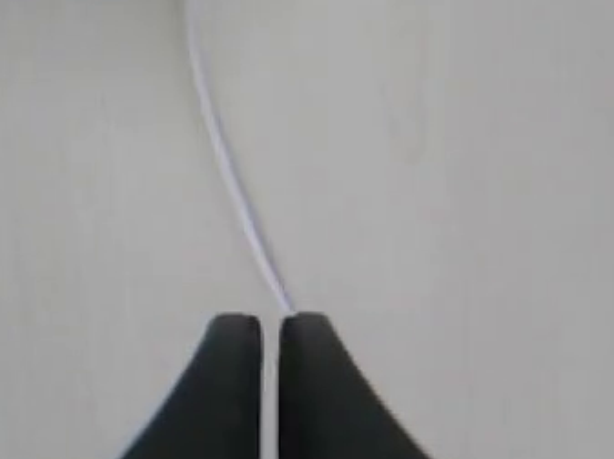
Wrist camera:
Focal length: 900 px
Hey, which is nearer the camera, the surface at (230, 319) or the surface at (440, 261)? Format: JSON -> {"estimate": "surface at (230, 319)"}
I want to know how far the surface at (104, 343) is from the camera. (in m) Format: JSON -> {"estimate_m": 0.167}
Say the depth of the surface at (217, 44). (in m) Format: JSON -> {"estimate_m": 0.170}
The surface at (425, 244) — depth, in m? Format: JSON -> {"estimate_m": 0.193}
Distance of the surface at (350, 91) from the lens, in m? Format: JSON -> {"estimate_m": 0.183}
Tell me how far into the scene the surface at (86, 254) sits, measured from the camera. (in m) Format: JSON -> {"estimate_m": 0.164}
